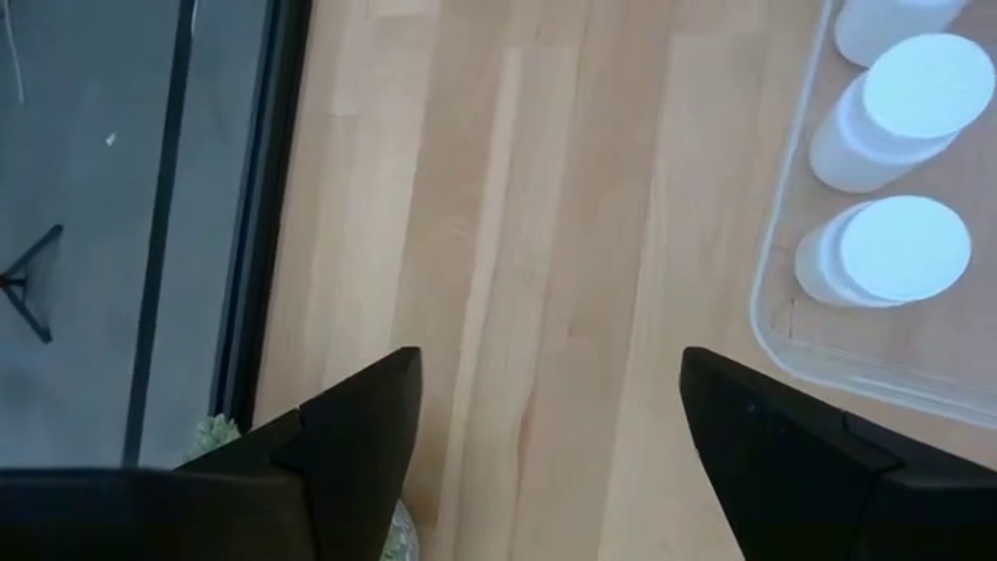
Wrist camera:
Would the round cap at (905, 248) survive a crop that discards the right half of the image?
no
Is the white bottle at (919, 95) lost if only the right half of the frame is kept?
no
